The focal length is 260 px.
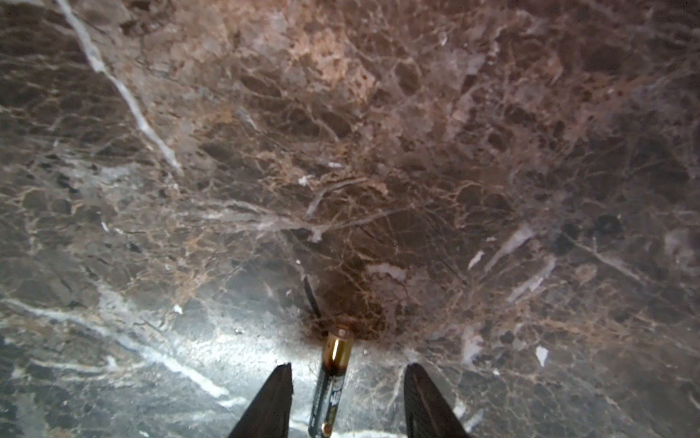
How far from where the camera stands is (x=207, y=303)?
105 millimetres

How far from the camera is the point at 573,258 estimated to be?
10.6 cm

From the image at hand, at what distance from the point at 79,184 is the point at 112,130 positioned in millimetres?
23

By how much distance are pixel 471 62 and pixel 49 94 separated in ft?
0.497

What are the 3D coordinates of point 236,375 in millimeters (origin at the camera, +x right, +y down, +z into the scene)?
(-48, 62, 109)

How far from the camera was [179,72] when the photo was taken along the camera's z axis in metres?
0.095

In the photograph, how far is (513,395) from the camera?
4.44 inches

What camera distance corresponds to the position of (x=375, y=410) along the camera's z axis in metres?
0.112

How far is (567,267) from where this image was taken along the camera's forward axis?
0.107 metres

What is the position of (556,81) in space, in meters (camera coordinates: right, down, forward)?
(0.075, -0.047, 0.099)

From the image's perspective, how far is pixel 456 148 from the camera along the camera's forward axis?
3.95 inches

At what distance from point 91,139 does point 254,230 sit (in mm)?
66

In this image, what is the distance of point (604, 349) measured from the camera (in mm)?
111

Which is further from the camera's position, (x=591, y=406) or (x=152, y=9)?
(x=591, y=406)

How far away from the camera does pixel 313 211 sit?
4.01 inches

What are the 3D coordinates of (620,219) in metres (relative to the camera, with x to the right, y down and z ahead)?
(0.106, 0.000, 0.105)

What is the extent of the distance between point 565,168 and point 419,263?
0.065 metres

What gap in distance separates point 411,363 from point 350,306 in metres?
0.035

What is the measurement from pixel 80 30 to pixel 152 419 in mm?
144
